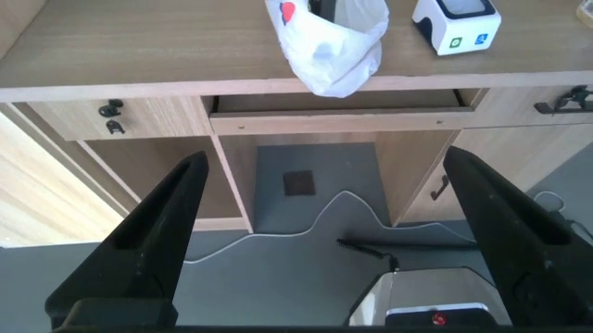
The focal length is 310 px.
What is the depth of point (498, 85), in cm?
50.0
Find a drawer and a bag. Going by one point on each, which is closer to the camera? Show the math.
Drawer: at (171, 116), depth ≈ 54.9 cm
Bag: at (332, 50), depth ≈ 39.3 cm
Comparison: 39.3 < 54.9
Closer to the camera: bag
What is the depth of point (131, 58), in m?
0.50
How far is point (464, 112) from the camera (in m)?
0.57
